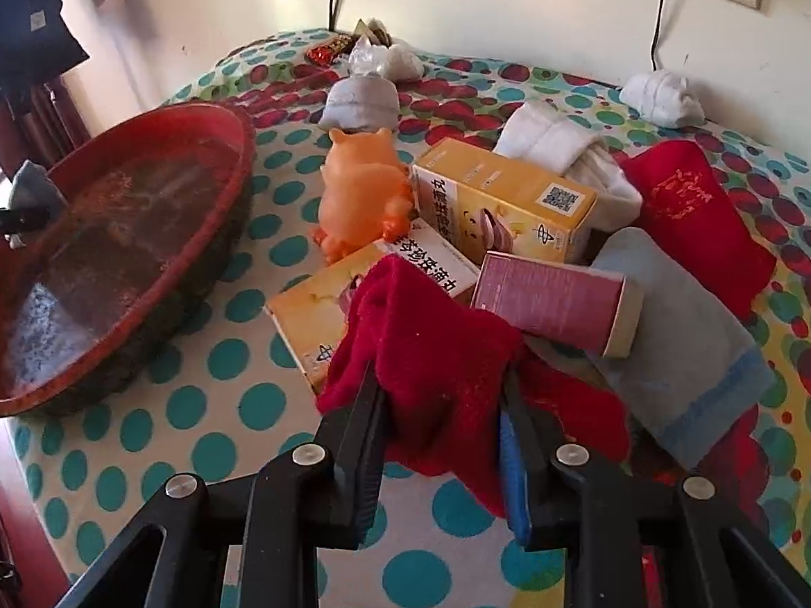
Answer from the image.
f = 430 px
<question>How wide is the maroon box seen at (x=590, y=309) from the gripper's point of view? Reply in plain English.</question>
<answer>Roughly 1.1 inches.</answer>
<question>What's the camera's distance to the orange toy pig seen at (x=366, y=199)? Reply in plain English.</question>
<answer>Around 7.9 inches.</answer>
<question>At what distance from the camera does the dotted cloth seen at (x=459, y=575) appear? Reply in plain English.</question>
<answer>I'd say 4.9 inches.</answer>
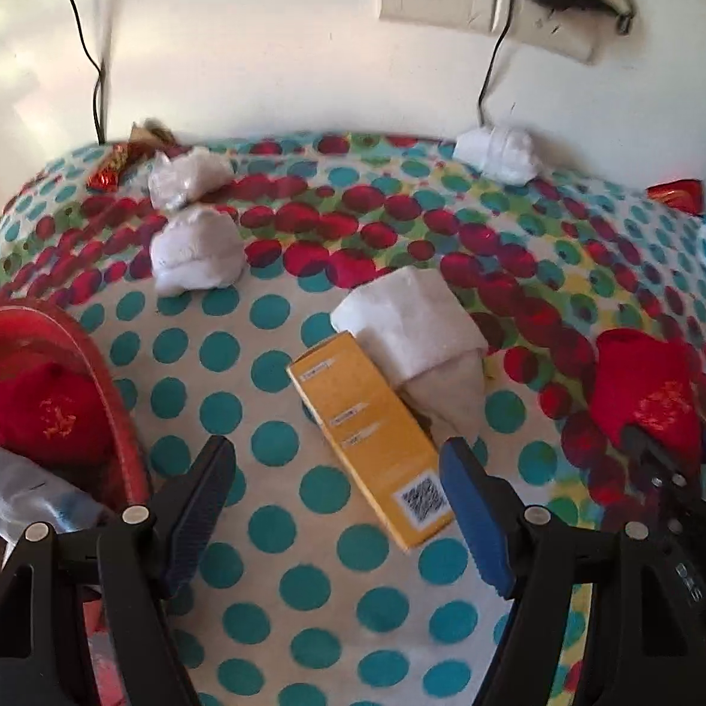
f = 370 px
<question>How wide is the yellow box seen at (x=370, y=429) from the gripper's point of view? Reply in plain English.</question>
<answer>Roughly 1.3 inches.</answer>
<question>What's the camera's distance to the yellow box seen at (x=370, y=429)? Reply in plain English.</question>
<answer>Around 5.4 inches.</answer>
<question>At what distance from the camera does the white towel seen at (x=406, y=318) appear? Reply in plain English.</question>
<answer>I'd say 6.0 inches.</answer>
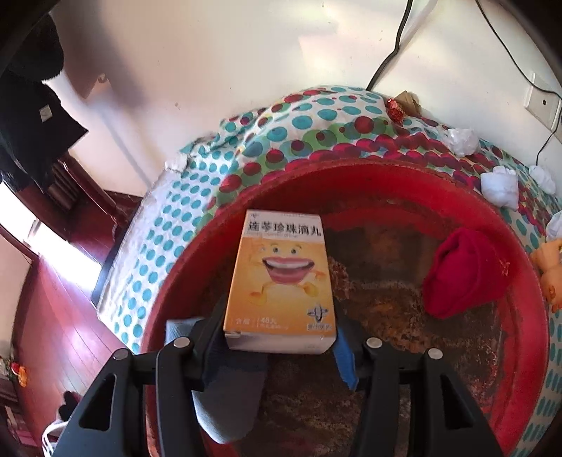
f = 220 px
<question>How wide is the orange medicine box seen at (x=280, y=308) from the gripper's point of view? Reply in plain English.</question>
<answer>Roughly 1.9 inches.</answer>
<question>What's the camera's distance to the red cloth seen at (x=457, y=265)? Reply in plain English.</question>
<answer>Around 3.8 inches.</answer>
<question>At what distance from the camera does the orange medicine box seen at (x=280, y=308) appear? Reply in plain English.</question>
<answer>I'd say 3.8 inches.</answer>
